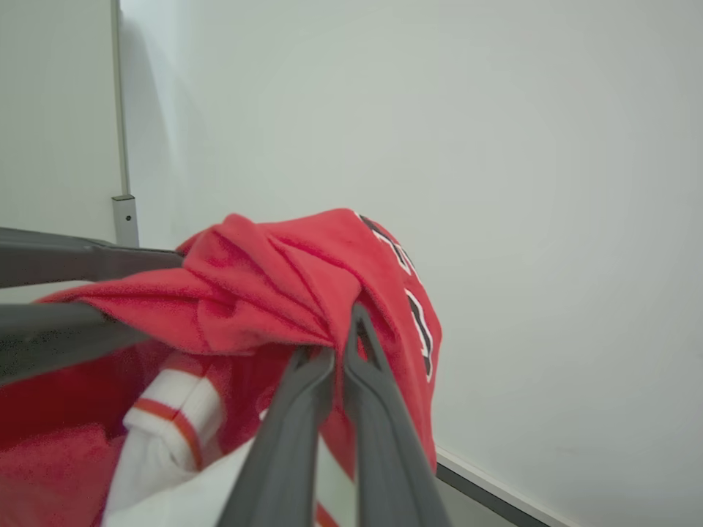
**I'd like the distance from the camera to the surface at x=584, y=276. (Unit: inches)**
approximately 15.5 in

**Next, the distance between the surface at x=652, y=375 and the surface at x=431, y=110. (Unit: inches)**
approximately 15.4 in

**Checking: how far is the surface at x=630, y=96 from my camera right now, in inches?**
approximately 13.5 in

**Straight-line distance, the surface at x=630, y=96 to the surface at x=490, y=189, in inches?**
approximately 5.9 in

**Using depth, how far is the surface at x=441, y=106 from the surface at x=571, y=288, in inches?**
approximately 10.3 in

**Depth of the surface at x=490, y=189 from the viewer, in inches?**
approximately 17.0 in

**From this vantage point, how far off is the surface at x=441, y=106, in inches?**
approximately 17.5 in

